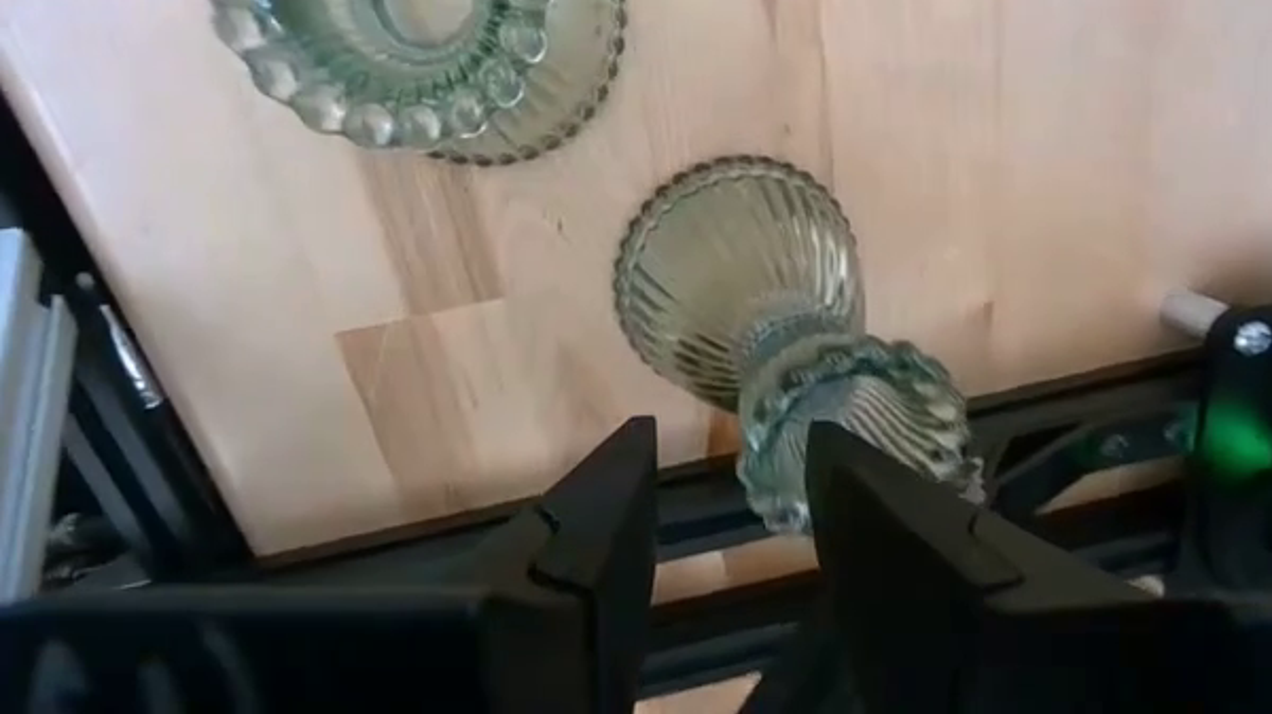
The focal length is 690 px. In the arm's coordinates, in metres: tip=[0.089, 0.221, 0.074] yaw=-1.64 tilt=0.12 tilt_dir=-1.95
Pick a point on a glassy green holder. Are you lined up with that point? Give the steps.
Glassy green holder: at (736, 280)
Going straight down, the gripper lands at: (690, 314)
Error right in the image ≈ 0.011 m
Error up in the image ≈ 0.008 m
Image right, in the arm's axes = (cos(yaw), sin(yaw)) = (cos(-1.64), sin(-1.64)) = (-0.069, -0.998)
Image up, in the arm's axes = (-sin(yaw), cos(yaw)) = (0.998, -0.069)
Move = error right · image right + error up · image up = 0.011 · (-0.069, -0.998) + 0.008 · (0.998, -0.069) = (0.007, -0.012) m
Target = tip + move = (0.089, 0.221) + (0.007, -0.012) = (0.096, 0.209) m
Length of the move = √(0.007² + (-0.012)²) = 0.014 m
Lined up (within 0.02 m)? 0.014 < 0.02, so yes
